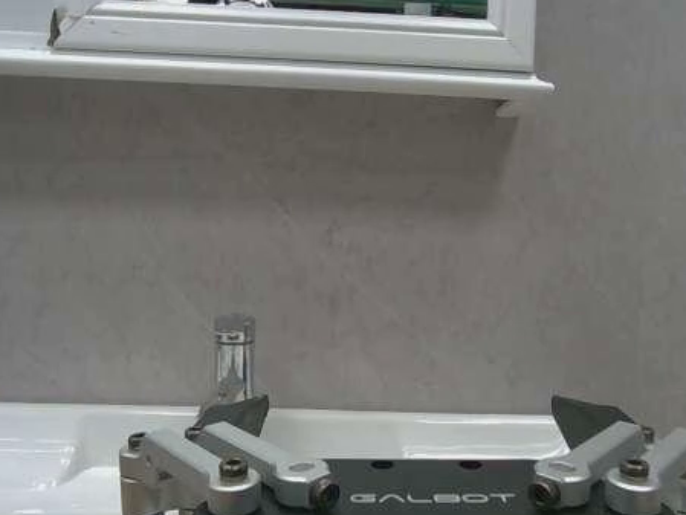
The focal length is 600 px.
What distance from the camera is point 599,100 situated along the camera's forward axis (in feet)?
2.321

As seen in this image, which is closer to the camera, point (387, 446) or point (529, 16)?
point (529, 16)

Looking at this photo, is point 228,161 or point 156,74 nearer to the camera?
point 156,74

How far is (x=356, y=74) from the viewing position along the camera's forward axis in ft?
1.953

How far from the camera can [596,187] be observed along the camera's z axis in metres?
0.712

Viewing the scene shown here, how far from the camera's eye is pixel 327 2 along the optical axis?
637 millimetres

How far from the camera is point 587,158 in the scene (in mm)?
711

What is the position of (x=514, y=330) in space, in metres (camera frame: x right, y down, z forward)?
(0.210, 0.090, 0.721)

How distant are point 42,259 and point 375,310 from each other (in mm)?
396

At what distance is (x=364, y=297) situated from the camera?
0.722 metres

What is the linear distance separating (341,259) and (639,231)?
0.368 meters

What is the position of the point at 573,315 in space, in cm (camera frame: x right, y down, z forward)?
(28.5, 7.2, 72.0)

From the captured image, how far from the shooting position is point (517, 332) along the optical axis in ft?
2.367

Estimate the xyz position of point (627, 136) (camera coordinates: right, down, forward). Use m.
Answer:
(0.346, -0.147, 0.709)

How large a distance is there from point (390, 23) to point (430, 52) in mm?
49

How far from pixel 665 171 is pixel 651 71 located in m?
0.124

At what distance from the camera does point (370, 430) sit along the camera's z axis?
704mm

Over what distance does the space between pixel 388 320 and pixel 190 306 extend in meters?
0.237

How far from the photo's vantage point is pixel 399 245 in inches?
28.28

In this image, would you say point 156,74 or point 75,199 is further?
point 75,199

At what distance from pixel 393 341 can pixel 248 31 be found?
380 millimetres
